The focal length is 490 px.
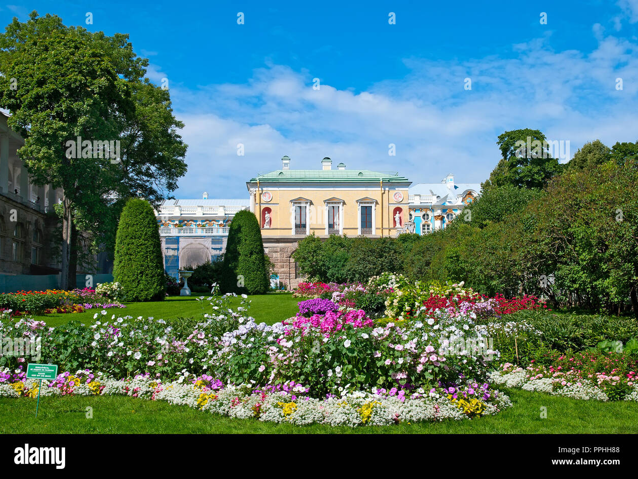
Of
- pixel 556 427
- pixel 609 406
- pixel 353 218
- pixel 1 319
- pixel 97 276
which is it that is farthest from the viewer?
pixel 353 218

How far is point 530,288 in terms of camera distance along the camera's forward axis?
14698 mm

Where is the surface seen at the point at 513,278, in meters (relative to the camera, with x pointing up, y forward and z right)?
(-1.14, 14.33, 5.67)

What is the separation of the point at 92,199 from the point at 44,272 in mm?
12622

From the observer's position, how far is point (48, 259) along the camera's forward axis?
3147cm

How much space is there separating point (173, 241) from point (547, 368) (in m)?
39.5

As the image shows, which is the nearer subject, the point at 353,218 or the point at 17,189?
the point at 17,189

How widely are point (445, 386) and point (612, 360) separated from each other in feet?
8.87

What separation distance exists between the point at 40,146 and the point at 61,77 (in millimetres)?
2992

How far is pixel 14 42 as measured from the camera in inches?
933

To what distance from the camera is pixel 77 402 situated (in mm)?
5886

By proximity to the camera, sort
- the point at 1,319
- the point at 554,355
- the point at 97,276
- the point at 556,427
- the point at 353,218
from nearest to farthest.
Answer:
1. the point at 556,427
2. the point at 554,355
3. the point at 1,319
4. the point at 97,276
5. the point at 353,218

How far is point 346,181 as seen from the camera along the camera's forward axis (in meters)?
42.4

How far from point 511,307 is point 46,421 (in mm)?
9430

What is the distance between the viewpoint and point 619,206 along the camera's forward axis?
35.8 ft

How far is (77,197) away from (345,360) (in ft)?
62.6

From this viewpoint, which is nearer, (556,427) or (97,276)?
(556,427)

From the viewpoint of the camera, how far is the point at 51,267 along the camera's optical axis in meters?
31.3

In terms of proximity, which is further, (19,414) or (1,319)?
(1,319)

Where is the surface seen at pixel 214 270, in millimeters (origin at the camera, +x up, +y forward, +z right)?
(-1789, 28725, -6109)

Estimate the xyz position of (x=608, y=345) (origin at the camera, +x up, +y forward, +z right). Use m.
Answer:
(-1.56, 7.27, 4.29)
